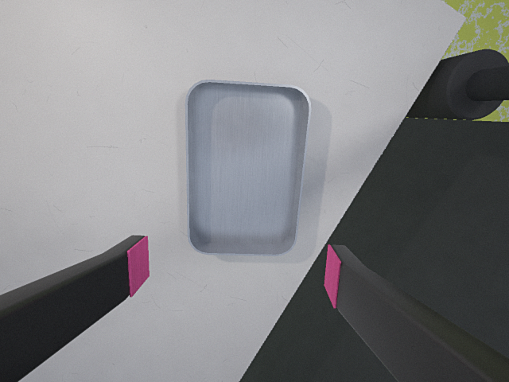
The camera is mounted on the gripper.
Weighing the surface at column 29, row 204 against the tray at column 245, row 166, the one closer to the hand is the tray.
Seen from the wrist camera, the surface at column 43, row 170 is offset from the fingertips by 12 inches left.
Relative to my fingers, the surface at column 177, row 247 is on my left.
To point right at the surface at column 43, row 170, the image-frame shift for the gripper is up.
